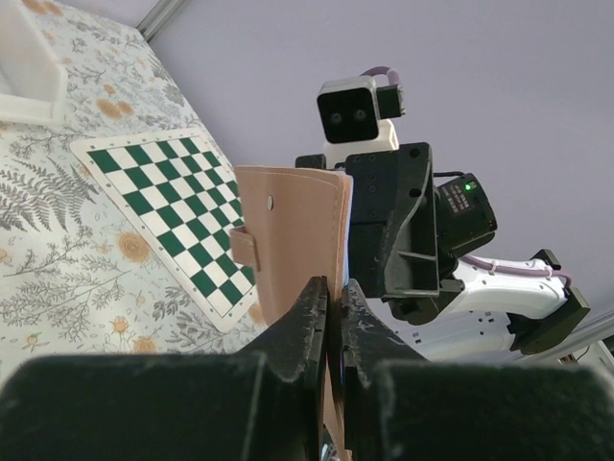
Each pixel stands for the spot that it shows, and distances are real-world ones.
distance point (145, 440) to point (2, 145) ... 58.3 cm
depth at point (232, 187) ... 85.0 cm
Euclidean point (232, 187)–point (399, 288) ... 66.3 cm
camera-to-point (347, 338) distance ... 8.9 cm
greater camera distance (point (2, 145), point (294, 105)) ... Point (294, 105)
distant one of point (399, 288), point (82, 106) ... Point (82, 106)
